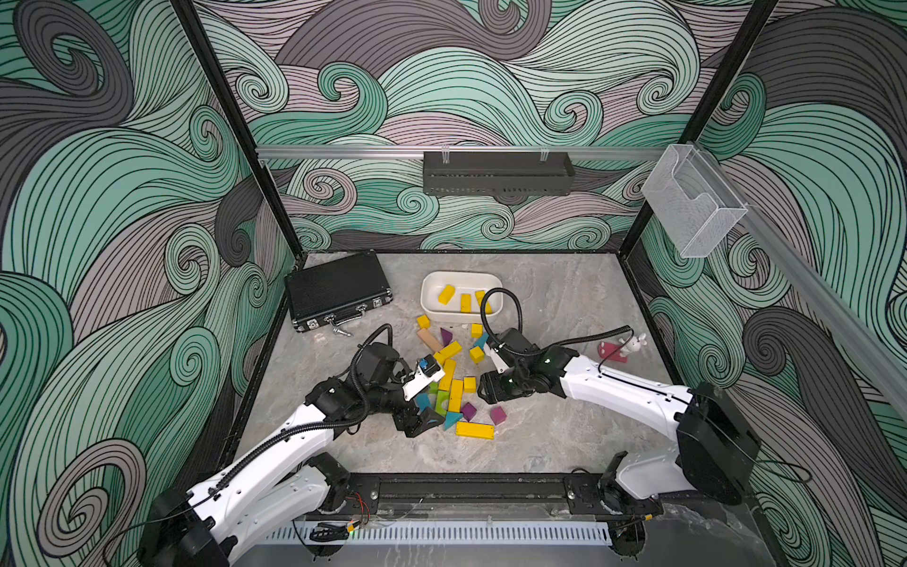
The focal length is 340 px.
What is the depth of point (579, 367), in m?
0.571
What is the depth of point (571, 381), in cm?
56.2
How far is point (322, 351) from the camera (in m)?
0.987
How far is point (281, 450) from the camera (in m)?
0.475
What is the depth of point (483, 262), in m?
1.212
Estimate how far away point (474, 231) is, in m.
1.227
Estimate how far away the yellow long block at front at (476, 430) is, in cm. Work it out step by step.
Real span: about 9.5 cm
Opposite edges: (456, 428), (495, 432)
Span in pixels = sqrt((495 - 456)^2 + (432 - 428)^2) = 39 px
Distance = focal length * real span / span in pixels = 340 * 9.5 / 39 = 82.8 cm
